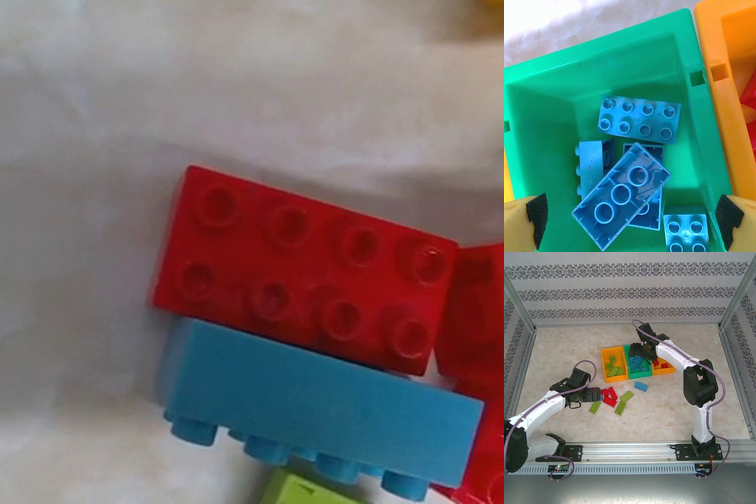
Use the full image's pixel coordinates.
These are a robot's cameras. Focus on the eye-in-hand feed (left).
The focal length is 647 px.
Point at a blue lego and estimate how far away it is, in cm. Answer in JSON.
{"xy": [320, 411], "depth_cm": 12.8}
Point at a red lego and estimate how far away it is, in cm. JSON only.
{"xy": [303, 288], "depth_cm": 14.0}
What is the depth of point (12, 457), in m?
0.154
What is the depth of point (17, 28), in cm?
15.2
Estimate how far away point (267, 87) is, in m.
0.158
